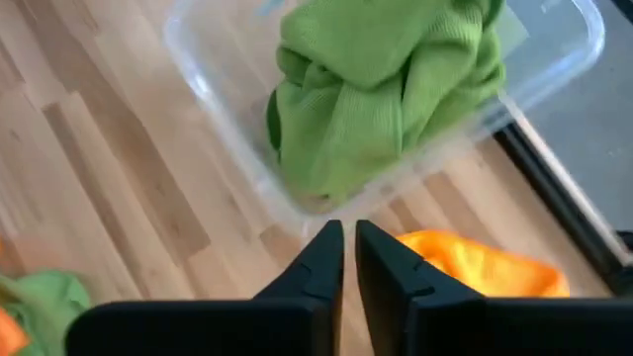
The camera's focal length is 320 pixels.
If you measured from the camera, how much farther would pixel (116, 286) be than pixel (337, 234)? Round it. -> 24 centimetres.
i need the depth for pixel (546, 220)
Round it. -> 34 centimetres.
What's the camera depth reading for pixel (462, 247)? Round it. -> 32 centimetres.
